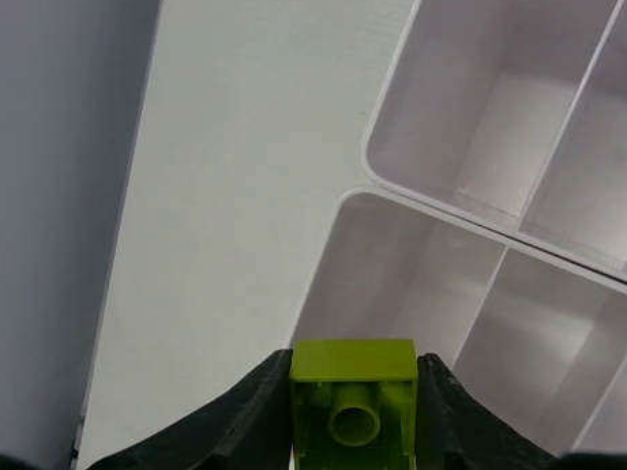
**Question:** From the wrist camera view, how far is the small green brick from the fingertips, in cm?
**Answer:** 1.8 centimetres

